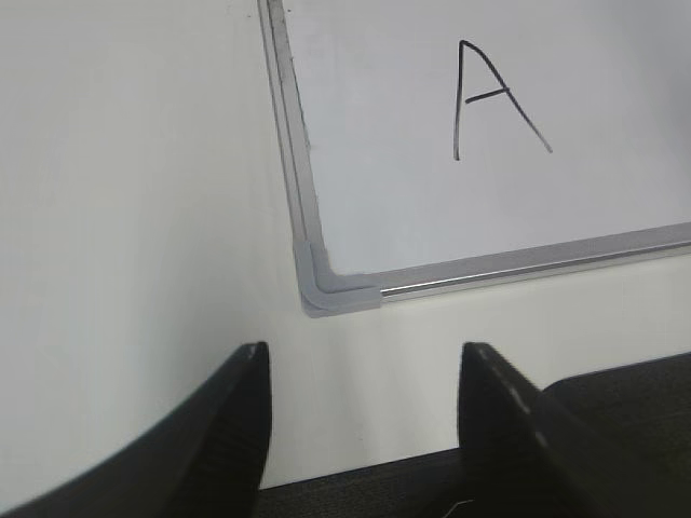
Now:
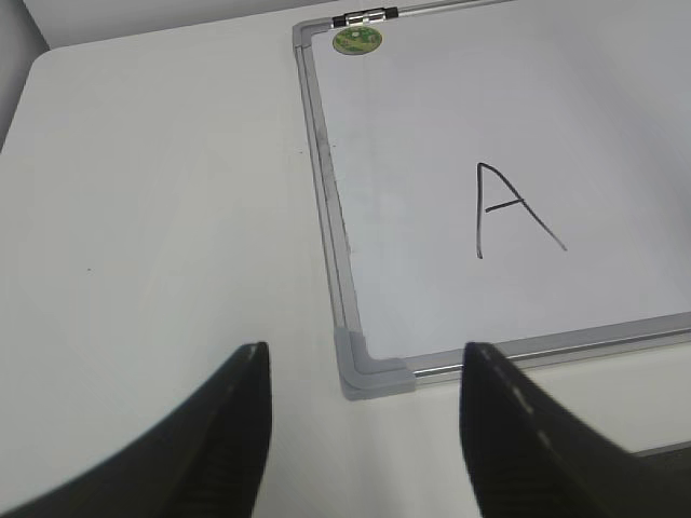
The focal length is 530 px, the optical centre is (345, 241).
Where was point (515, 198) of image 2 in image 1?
[499, 86]
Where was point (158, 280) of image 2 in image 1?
[83, 177]
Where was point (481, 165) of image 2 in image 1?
[463, 44]
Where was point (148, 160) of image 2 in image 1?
[57, 20]
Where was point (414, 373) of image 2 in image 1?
[380, 292]
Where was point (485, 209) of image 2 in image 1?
[465, 100]
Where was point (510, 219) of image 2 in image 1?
[492, 113]
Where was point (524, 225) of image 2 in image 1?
[507, 120]
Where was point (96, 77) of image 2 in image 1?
out of view
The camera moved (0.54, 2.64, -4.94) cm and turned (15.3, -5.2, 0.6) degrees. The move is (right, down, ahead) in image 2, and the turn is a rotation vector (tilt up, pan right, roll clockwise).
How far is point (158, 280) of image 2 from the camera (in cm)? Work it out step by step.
Same point in image 1: (83, 177)
Lens distortion: small
With the camera's turn undone = (83, 177) rotated by (-15.3, 5.2, -0.6) degrees = (140, 322)
Disparity in y = 322 - 280 = 42 px
Pixels from centre = 322 - 241 = 81 px
Depth = (focal length * move down - pixels from centre * move ahead) / disparity = (530 * 2.64 - 81 * (-4.94)) / 42 = (1399.2 - (-400.14)) / 42 = 1799.34 / 42 = 42.8 cm
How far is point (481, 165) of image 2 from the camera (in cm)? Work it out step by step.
Same point in image 1: (463, 44)
Lens distortion: small
With the camera's turn undone = (463, 44) rotated by (-15.3, 5.2, -0.6) degrees = (505, 190)
Disparity in y = 190 - 165 = 25 px
Pixels from centre = 190 - 241 = -51 px
Depth = (focal length * move down - pixels from centre * move ahead) / disparity = (530 * 2.64 - (-51) * (-4.94)) / 25 = (1399.2 - 251.94) / 25 = 1147.26 / 25 = 45.9 cm
